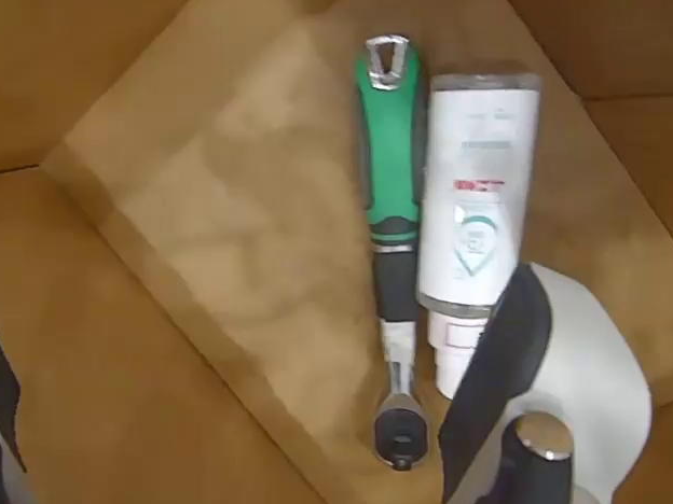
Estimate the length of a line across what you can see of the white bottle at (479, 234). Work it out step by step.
Real span ~ 4.0 cm
Edges: (420, 229), (521, 238)
Span in the image = sqrt((521 - 420)**2 + (238 - 229)**2) = 101 px
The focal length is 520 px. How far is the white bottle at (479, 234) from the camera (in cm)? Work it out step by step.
Distance = focal length * real span / span in the image = 520 * 4.0 / 101 = 20.6 cm
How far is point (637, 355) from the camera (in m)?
0.235
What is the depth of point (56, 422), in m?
0.189
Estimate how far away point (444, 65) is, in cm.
22.1
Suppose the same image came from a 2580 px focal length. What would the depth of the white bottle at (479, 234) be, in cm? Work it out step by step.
Distance = focal length * real span / span in the image = 2580 * 4.0 / 101 = 102.2 cm
